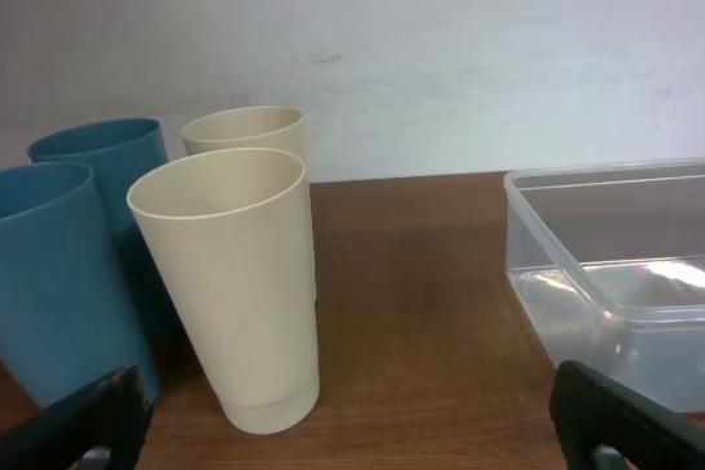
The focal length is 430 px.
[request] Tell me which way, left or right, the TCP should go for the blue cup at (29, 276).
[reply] Left, as far as I can tell.
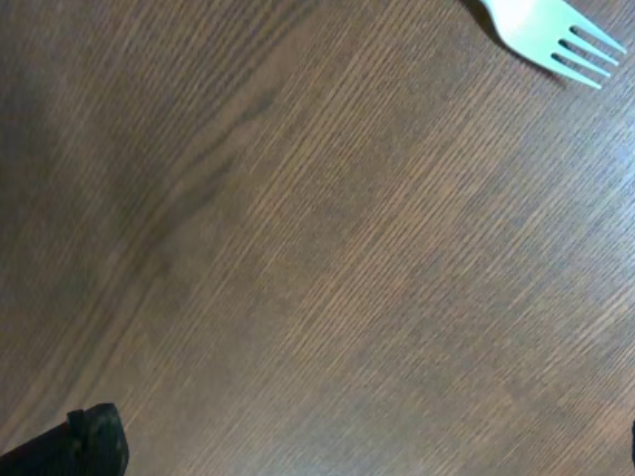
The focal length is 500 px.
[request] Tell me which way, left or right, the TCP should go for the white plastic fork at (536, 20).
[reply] Right, as far as I can tell.
